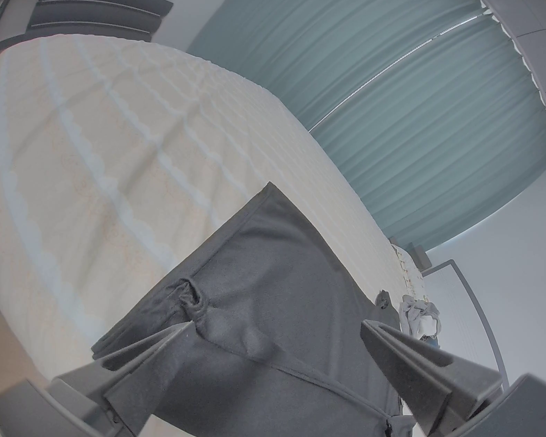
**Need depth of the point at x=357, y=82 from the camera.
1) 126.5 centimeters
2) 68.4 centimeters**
1

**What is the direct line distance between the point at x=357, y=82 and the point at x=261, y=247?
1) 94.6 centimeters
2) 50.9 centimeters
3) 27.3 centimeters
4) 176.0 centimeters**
4

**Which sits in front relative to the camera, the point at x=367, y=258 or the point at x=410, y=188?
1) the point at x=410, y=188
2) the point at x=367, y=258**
2

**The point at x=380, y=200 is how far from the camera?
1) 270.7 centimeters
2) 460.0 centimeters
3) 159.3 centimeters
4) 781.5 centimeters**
3

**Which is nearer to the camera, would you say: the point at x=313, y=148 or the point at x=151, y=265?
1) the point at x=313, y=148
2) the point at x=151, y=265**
2

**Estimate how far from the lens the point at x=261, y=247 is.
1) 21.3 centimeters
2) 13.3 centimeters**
1

